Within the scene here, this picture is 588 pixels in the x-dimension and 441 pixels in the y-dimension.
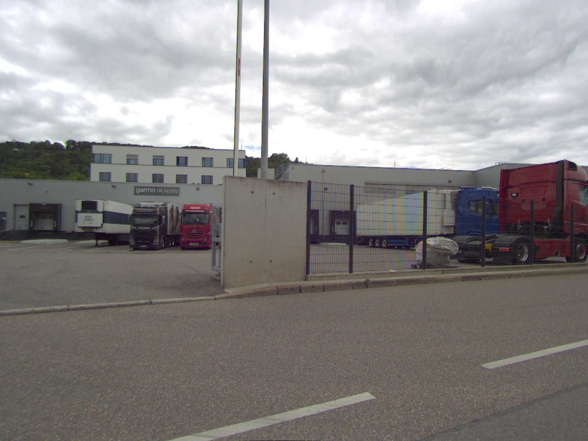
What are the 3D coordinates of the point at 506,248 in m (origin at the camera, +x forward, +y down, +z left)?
(12.37, 0.91, -7.14)

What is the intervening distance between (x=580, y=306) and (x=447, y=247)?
13.1ft

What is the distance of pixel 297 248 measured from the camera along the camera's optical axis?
8116mm

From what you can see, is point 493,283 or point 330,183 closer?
point 493,283

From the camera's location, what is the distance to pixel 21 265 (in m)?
9.62

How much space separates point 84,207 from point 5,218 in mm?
20953

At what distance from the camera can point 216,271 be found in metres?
7.93

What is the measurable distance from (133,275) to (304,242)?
404 cm

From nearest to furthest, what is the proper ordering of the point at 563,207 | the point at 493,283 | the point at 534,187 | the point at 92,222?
the point at 493,283, the point at 563,207, the point at 534,187, the point at 92,222

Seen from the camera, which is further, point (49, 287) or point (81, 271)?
point (81, 271)

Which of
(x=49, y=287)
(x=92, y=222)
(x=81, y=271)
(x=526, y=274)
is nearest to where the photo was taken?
(x=49, y=287)

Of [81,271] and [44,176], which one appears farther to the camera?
[44,176]

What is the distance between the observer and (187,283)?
24.2 feet

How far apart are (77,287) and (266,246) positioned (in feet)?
12.1

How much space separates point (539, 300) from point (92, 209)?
1297 inches

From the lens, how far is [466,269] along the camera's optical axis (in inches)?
416

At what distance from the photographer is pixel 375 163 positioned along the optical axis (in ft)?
163

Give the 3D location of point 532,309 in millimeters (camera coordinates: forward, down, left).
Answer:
(6446, 1495, -4169)

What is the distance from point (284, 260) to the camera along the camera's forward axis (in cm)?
797

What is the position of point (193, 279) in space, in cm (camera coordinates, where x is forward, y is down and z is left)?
(784, 123, 220)

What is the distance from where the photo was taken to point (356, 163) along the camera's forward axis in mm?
49324

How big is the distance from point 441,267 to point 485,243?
12.4 feet

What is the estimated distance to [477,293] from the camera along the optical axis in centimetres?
785
